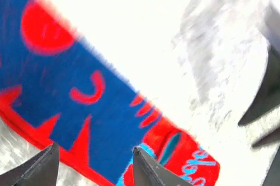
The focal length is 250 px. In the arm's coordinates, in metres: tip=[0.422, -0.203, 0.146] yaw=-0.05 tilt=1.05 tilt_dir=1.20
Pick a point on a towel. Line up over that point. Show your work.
Towel: pixel (81, 95)
Where the gripper would land: (41, 147)
Offset right in the image ≈ 0.042 m
Offset up in the image ≈ 0.060 m
Image right, in the arm's axes = (cos(yaw), sin(yaw)) = (cos(-0.05), sin(-0.05)) = (0.999, -0.050)
Image up, in the arm's axes = (-sin(yaw), cos(yaw)) = (0.050, 0.999)
Move = offset right * image right + offset up * image up = 0.042 * (0.999, -0.050) + 0.060 * (0.050, 0.999) = (0.045, 0.058) m
Target = tip + move = (0.422, -0.203) + (0.045, 0.058) = (0.467, -0.145) m
Distance to move = sqrt(0.045^2 + 0.058^2) = 0.073 m
Lined up already (within 0.02 m)? 0.073 >= 0.02, so no
